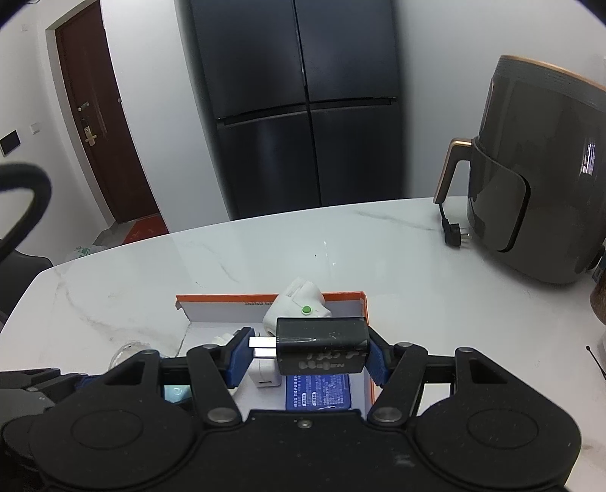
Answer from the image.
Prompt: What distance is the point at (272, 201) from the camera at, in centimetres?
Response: 134.2 cm

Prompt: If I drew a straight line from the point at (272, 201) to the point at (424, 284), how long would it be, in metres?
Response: 1.087 m

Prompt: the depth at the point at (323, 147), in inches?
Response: 46.5 in

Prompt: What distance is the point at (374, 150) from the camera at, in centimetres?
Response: 120.3 cm

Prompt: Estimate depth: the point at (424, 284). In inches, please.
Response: 14.0 in

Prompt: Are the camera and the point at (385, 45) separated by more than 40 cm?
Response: yep

